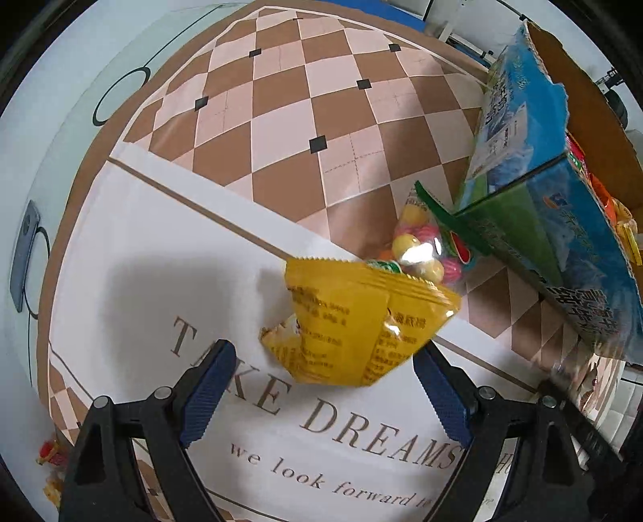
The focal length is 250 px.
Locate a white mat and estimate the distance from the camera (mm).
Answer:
[161, 249], 151 mm

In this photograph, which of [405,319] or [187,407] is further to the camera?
[405,319]

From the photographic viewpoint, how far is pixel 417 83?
0.563 ft

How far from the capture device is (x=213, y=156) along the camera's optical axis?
6.23 inches

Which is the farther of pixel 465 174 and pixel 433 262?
pixel 465 174

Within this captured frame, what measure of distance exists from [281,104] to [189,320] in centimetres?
17.7

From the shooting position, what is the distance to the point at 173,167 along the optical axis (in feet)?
0.512

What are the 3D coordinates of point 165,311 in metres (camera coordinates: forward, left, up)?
(0.149, 0.111, -0.028)

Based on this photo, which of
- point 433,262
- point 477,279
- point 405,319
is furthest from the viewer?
point 477,279

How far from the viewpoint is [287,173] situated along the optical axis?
6.30 inches

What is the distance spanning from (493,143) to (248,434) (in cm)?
27.1

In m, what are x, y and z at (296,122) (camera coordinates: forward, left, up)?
(0.163, 0.019, 0.113)

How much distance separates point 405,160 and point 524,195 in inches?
3.74

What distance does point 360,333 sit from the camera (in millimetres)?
99

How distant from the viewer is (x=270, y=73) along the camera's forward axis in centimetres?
16.6

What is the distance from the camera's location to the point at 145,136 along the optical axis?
0.514ft

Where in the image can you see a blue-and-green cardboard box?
[523,161]

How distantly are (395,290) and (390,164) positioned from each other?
11.1 centimetres

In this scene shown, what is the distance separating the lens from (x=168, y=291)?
15.0 centimetres
